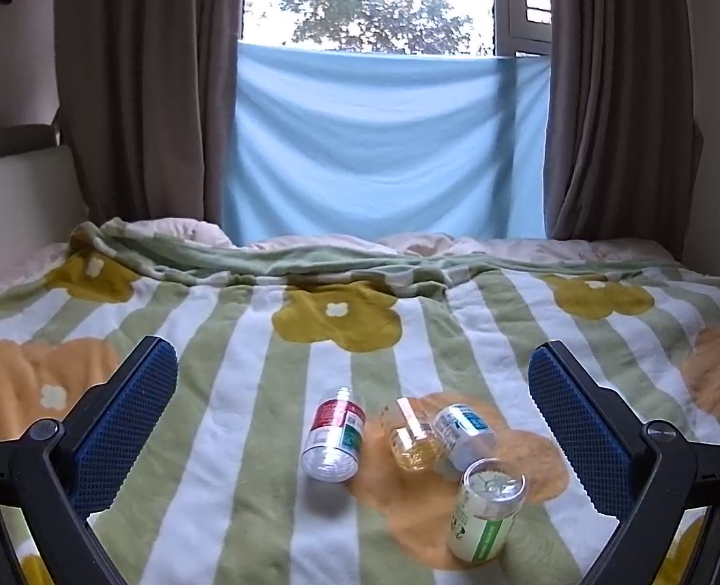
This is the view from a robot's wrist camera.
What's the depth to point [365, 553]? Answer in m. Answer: 0.367 m
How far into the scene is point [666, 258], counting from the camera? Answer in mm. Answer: 1064 mm
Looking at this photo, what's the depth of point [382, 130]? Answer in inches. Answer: 49.3 in
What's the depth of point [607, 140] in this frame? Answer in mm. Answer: 1114 mm
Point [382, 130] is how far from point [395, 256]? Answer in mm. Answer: 506 mm
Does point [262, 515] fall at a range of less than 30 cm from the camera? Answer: No
